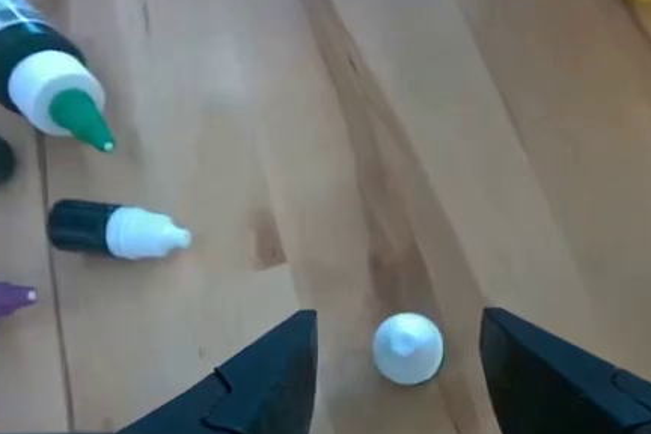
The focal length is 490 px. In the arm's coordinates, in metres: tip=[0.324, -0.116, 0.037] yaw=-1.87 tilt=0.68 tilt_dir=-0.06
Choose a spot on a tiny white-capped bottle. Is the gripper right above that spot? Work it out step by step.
Tiny white-capped bottle: pixel (119, 231)
Going straight down, the gripper lands at: (421, 348)
Offset right in the image ≈ -0.098 m
Offset up in the image ≈ 0.038 m
Image right, in the arm's axes = (cos(yaw), sin(yaw)) = (cos(-1.87), sin(-1.87)) = (-0.295, -0.956)
Image up, in the arm's axes = (-sin(yaw), cos(yaw)) = (0.956, -0.295)
Move = offset right × image right + offset up × image up = -0.098 × (-0.295, -0.956) + 0.038 × (0.956, -0.295) = (0.065, 0.082) m
Target = tip + move = (0.324, -0.116) + (0.065, 0.082) = (0.389, -0.034) m
Distance to move = √(0.065² + 0.082²) = 0.105 m
Lined up (within 0.02 m)? 0.105 ≥ 0.02, so no
